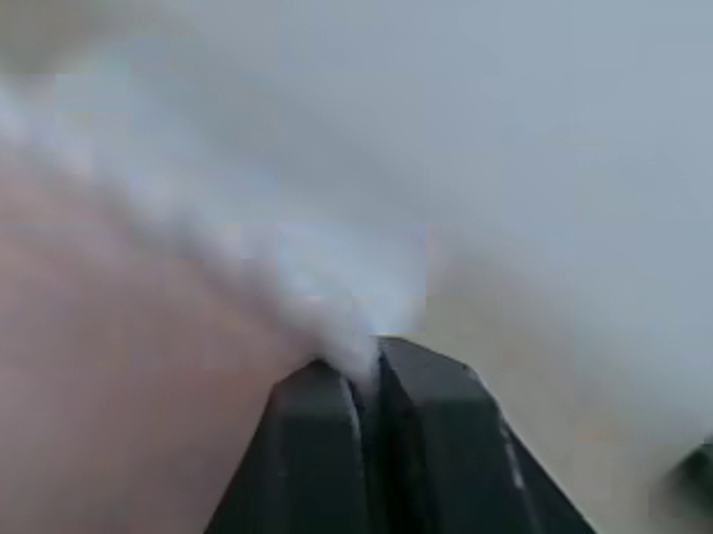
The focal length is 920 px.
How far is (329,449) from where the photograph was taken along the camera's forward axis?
0.071 meters

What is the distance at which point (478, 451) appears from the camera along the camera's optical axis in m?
0.072

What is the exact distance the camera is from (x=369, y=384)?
88 mm

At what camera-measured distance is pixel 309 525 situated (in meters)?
0.064

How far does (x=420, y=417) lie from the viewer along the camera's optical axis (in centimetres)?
7.4

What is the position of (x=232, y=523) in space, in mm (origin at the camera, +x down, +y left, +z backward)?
(19, 9, -67)

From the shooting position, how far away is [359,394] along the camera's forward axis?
88 millimetres

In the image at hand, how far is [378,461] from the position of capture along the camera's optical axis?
7.9cm

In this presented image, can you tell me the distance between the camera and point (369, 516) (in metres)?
0.066

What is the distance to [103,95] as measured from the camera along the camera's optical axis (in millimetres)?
433
